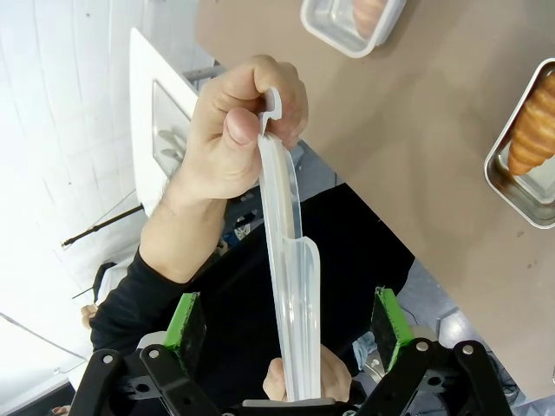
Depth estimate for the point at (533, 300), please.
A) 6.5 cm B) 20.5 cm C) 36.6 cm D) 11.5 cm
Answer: C
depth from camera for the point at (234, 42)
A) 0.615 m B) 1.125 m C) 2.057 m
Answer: A
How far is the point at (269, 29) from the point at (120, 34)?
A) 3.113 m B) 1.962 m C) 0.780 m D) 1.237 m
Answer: D
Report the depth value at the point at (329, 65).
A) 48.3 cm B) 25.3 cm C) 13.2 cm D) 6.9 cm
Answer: A
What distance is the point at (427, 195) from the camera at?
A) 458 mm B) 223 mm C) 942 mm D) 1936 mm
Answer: A
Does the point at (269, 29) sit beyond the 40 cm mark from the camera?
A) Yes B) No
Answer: A
